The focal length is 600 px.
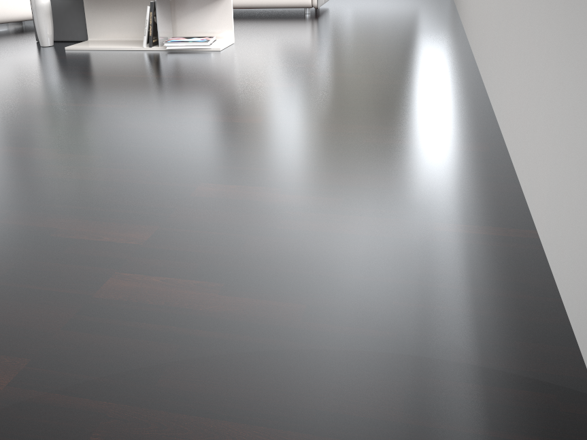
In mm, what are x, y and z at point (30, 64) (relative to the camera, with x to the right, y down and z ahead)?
(-1378, -806, 3036)

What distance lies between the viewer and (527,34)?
1.38 m

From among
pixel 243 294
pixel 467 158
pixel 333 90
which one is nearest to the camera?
pixel 243 294

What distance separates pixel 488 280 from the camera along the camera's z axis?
1.05 metres

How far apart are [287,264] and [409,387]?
0.36 m

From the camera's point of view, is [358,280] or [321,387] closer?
[321,387]

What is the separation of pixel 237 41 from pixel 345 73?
1.21 metres

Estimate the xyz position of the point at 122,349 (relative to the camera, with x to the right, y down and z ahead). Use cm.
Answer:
(-25, 19, 90)

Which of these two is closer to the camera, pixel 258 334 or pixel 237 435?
pixel 237 435

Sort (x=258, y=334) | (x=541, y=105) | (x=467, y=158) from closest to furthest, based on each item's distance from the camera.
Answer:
1. (x=258, y=334)
2. (x=541, y=105)
3. (x=467, y=158)

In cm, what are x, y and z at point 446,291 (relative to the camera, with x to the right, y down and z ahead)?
(25, 12, 102)

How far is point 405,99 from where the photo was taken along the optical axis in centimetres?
219

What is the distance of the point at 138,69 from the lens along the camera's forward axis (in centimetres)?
286

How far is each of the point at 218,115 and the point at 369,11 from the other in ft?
11.4

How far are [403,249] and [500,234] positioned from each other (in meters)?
0.21

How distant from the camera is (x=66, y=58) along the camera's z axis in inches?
125

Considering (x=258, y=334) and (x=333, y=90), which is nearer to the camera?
(x=258, y=334)

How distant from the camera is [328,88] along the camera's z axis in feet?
7.85

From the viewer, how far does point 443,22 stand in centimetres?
425

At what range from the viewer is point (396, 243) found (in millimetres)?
1176

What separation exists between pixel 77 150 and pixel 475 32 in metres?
2.11

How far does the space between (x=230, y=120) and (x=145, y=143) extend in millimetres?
335

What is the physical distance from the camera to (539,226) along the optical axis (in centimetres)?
119
